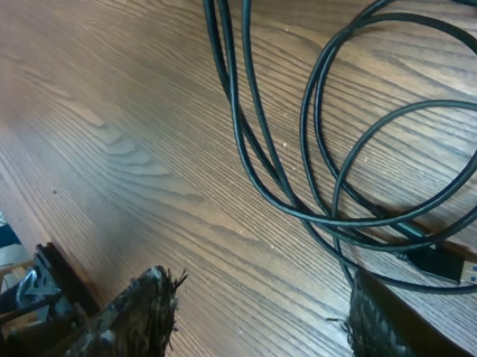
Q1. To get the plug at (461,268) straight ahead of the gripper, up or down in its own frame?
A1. down

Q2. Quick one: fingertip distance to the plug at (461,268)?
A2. 6.0 inches

